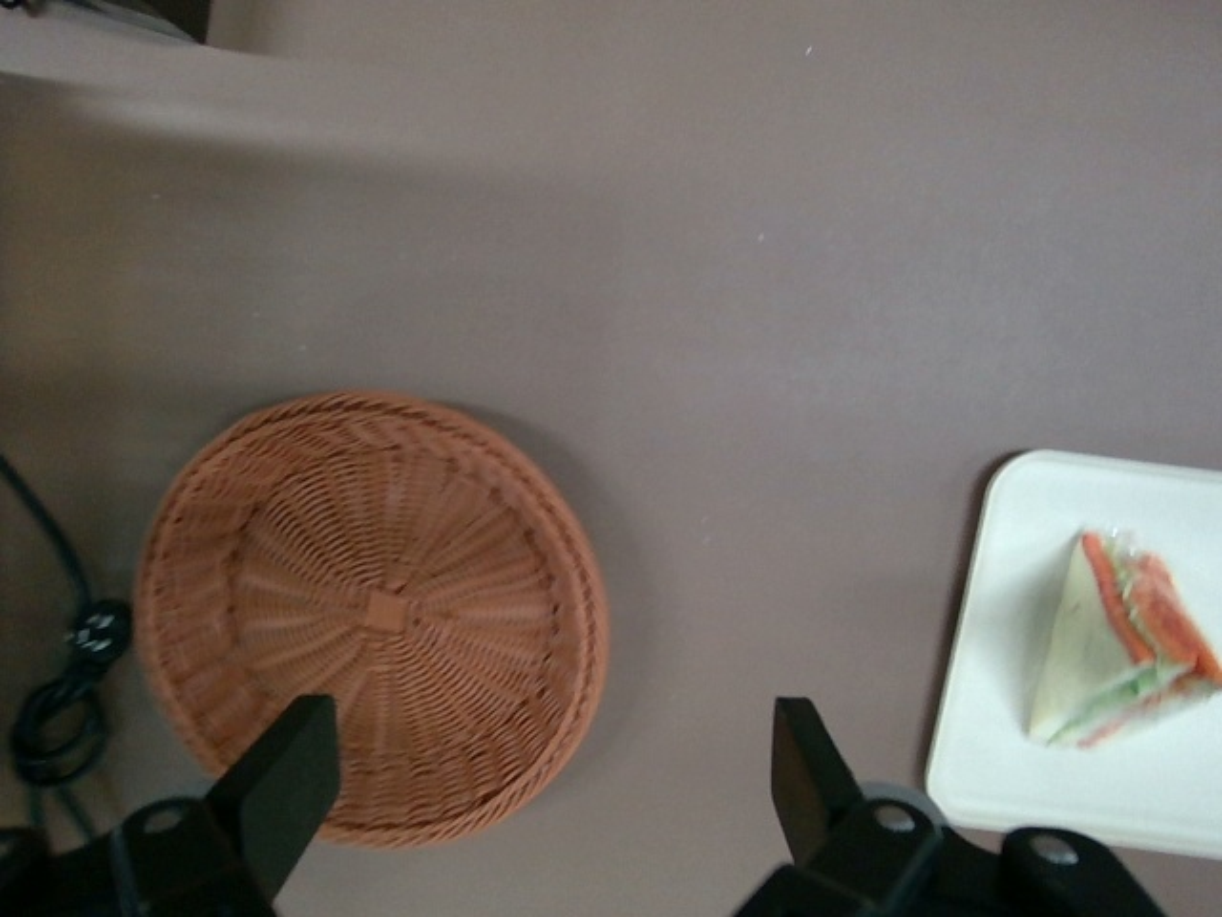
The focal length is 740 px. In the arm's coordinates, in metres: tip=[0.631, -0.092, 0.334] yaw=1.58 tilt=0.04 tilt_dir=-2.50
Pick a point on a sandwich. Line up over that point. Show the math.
Sandwich: at (1131, 660)
Spot straight below the gripper: (607, 482)
Gap right in the picture ≈ 0.297 m
Gap up in the picture ≈ -0.092 m
Picture right, in the arm's axes = (cos(yaw), sin(yaw)) = (cos(1.58), sin(1.58)) = (-0.009, 1.000)
Picture up, in the arm's axes = (-sin(yaw), cos(yaw)) = (-1.000, -0.009)
Move = gap right · picture right + gap up · picture up = 0.297 · (-0.009, 1.000) + (-0.092) · (-1.000, -0.009) = (0.089, 0.298) m
Target = tip + move = (0.631, -0.092) + (0.089, 0.298) = (0.720, 0.206) m
Length of the move = √(0.089² + 0.298²) = 0.311 m
Lined up to begin with (within 0.02 m)? 0.311 ≥ 0.02, so no
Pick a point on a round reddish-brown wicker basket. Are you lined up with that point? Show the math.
Round reddish-brown wicker basket: at (358, 549)
Spot straight below the gripper: (607, 482)
Gap right in the picture ≈ -0.161 m
Gap up in the picture ≈ -0.039 m
Picture right, in the arm's axes = (cos(yaw), sin(yaw)) = (cos(1.58), sin(1.58)) = (-0.009, 1.000)
Picture up, in the arm's axes = (-sin(yaw), cos(yaw)) = (-1.000, -0.009)
Move = gap right · picture right + gap up · picture up = -0.161 · (-0.009, 1.000) + (-0.039) · (-1.000, -0.009) = (0.040, -0.161) m
Target = tip + move = (0.631, -0.092) + (0.040, -0.161) = (0.671, -0.253) m
Length of the move = √(0.040² + (-0.161)²) = 0.166 m
Lined up (within 0.02 m)? 0.166 ≥ 0.02, so no
